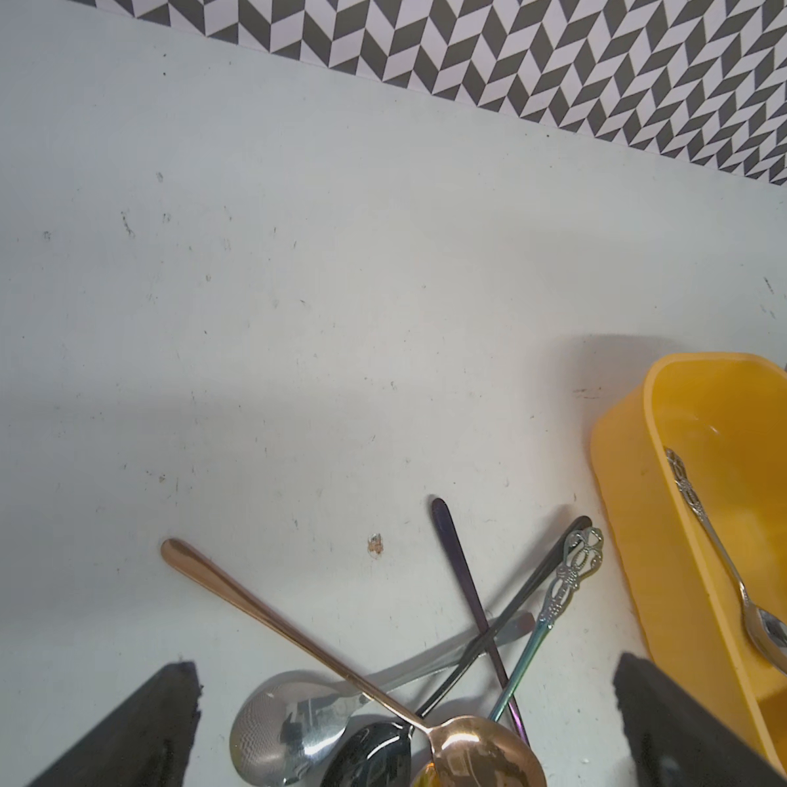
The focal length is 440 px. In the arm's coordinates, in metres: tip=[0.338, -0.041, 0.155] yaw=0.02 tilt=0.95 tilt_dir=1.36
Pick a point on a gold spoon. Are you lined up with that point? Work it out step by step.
Gold spoon: at (480, 755)
Spot straight below the gripper: (296, 657)
Gap right in the image ~ 0.095 m
Gap up in the image ~ -0.043 m
Image right, in the arm's axes = (cos(yaw), sin(yaw)) = (cos(0.02), sin(0.02)) = (1.000, 0.020)
Image up, in the arm's axes = (-sin(yaw), cos(yaw)) = (-0.020, 1.000)
Move = gap right * image right + gap up * image up = 0.095 * (1.000, 0.020) + (-0.043) * (-0.020, 1.000) = (0.096, -0.041) m
Target = tip + move = (0.338, -0.041) + (0.096, -0.041) = (0.434, -0.082) m
Distance to move = sqrt(0.096**2 + (-0.041)**2) = 0.104 m
Lined up (within 0.02 m)? 0.104 >= 0.02, so no
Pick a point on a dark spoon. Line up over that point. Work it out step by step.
Dark spoon: at (375, 755)
Spot straight below the gripper: (296, 657)
Gap right in the image ~ 0.040 m
Gap up in the image ~ -0.040 m
Image right, in the arm's axes = (cos(yaw), sin(yaw)) = (cos(0.02), sin(0.02)) = (1.000, 0.020)
Image up, in the arm's axes = (-sin(yaw), cos(yaw)) = (-0.020, 1.000)
Move = gap right * image right + gap up * image up = 0.040 * (1.000, 0.020) + (-0.040) * (-0.020, 1.000) = (0.041, -0.039) m
Target = tip + move = (0.338, -0.041) + (0.041, -0.039) = (0.379, -0.080) m
Distance to move = sqrt(0.041**2 + (-0.039)**2) = 0.057 m
Lined up before the move (within 0.02 m)? 0.057 >= 0.02, so no
